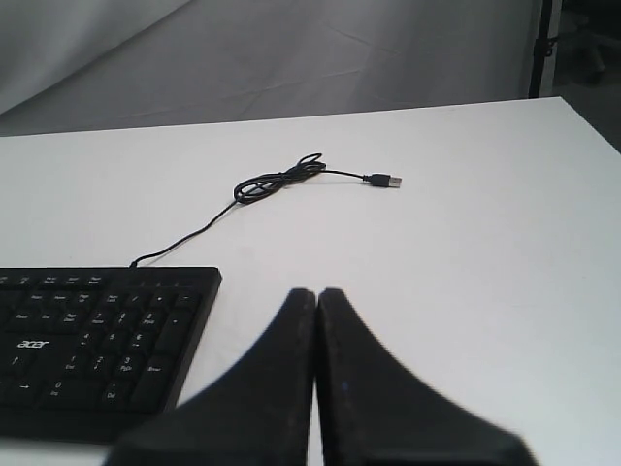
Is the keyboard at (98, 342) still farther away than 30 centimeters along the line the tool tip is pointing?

no

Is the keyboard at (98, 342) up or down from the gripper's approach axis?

down

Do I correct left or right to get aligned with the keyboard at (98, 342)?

left

